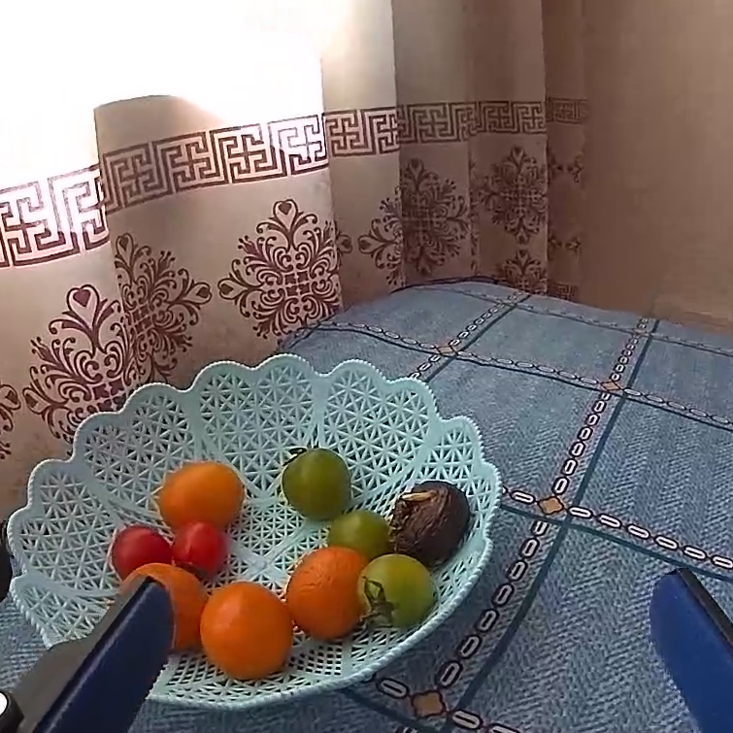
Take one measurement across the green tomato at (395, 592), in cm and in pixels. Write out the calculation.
Actual span ≈ 2.6 cm
Edges: (385, 621), (409, 556)
Span in pixels = sqrt((409 - 385)^2 + (621 - 556)^2) = 69 px
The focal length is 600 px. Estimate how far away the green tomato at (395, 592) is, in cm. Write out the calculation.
Depth = focal length * actual span / span in pixels = 600 * 2.6 / 69 = 22.6 cm
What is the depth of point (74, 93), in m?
0.271
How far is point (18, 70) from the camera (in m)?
0.254
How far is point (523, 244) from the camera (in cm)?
89.0
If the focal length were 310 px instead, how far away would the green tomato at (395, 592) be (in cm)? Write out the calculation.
Depth = focal length * actual span / span in pixels = 310 * 2.6 / 69 = 11.7 cm
